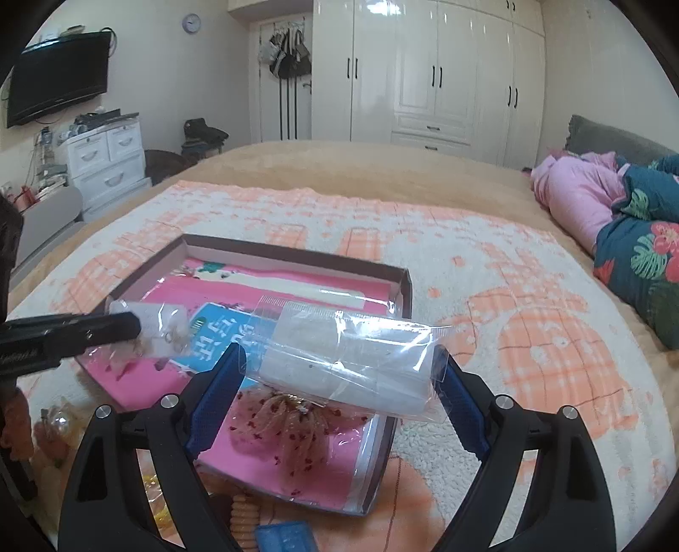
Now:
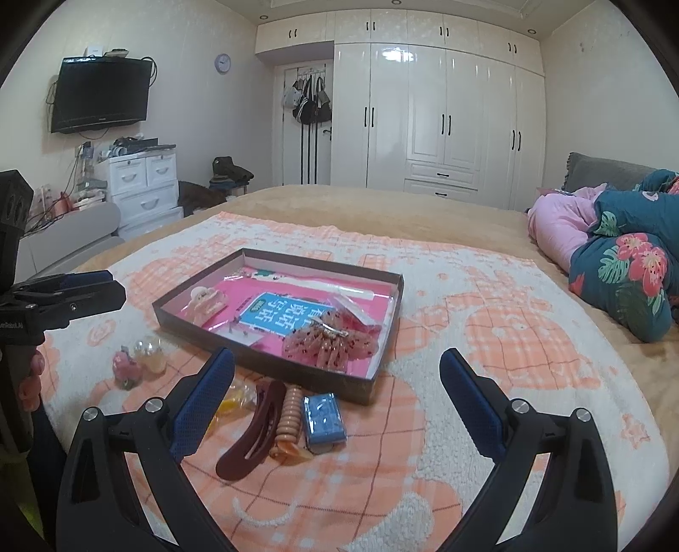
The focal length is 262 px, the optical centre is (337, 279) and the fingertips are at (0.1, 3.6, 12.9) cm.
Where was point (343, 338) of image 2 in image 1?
[321, 409]
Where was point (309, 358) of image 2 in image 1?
[266, 443]
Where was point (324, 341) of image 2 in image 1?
[290, 414]
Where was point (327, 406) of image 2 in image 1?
[296, 541]
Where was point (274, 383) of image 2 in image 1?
[214, 497]
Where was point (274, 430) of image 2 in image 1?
out of view
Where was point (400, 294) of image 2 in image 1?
[407, 301]
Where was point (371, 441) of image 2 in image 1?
out of view
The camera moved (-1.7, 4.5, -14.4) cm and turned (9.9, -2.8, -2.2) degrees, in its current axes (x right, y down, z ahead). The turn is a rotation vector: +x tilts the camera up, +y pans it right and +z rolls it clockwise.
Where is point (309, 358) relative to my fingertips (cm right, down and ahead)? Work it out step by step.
Same point in image 1: (266, 443)
Lens distortion: too large to triangulate
Estimated depth: about 26.7 cm
Right of the camera: about -3.0 cm
Down from the camera: about 8.4 cm
Offset = (right, down, depth) - fingertips = (-3.0, 8.4, 26.7) - (0.1, 3.6, 12.9) = (-3.1, 4.8, 13.8) cm
If I closed now, would that point be between the fingertips? no
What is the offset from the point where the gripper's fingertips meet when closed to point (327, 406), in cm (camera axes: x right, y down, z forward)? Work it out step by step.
Same point in image 1: (296, 541)
Lens distortion: too large to triangulate
Estimated depth: about 20.1 cm
Right of the camera: about -0.8 cm
Down from the camera: about 10.6 cm
Offset = (right, down, depth) - fingertips = (-0.8, 10.6, 20.1) - (0.1, 3.6, 12.9) = (-0.9, 7.0, 7.2) cm
If I closed now, would that point be between the fingertips? no
